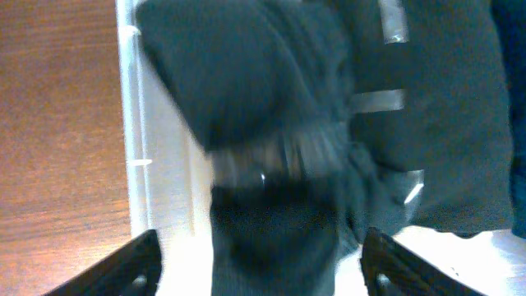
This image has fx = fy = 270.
the blue cloth at pixel (x=512, y=36) distance from fingertips - 0.218 m
